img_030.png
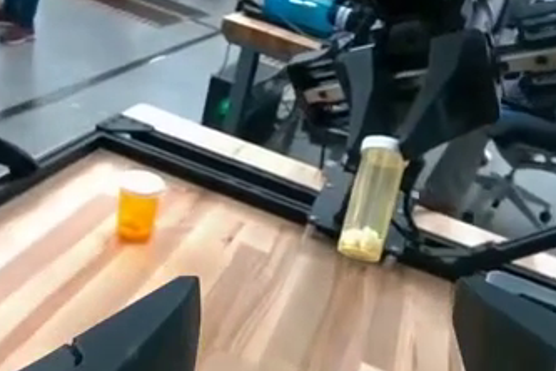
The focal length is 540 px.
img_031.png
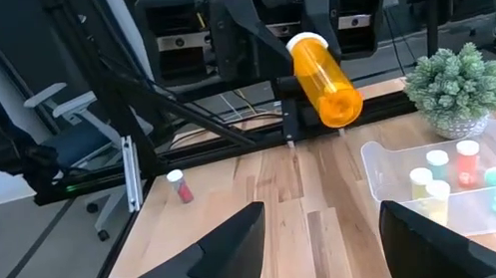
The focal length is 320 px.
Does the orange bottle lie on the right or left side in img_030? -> left
